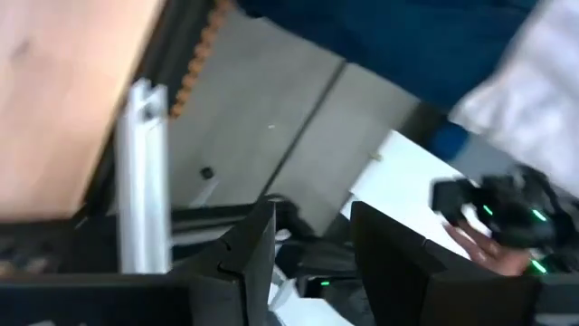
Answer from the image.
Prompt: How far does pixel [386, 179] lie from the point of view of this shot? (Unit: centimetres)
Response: about 188.2 centimetres

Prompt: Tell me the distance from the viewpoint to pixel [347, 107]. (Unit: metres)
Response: about 1.671 metres

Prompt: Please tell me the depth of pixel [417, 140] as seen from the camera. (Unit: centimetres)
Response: about 188.8 centimetres

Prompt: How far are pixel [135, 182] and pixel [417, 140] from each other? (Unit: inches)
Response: about 75.8 inches

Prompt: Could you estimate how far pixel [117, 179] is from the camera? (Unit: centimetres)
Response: about 22.4 centimetres

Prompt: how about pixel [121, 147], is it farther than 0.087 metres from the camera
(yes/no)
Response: yes

